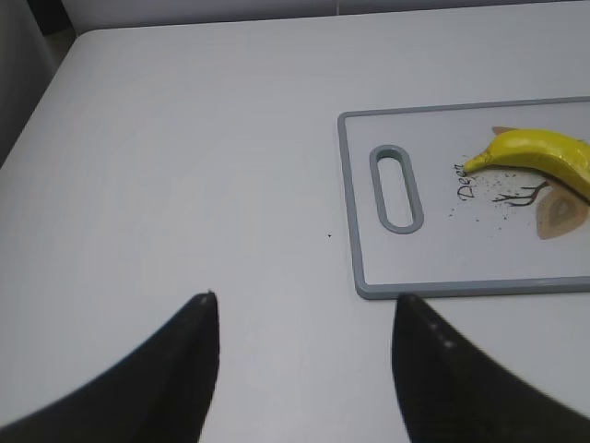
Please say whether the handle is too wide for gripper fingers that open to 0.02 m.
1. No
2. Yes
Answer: 2.
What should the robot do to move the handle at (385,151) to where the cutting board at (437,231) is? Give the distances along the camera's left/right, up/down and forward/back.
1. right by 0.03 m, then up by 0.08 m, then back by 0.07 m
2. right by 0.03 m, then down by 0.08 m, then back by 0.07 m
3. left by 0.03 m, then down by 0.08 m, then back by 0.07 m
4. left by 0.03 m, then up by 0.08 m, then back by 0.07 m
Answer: 2.
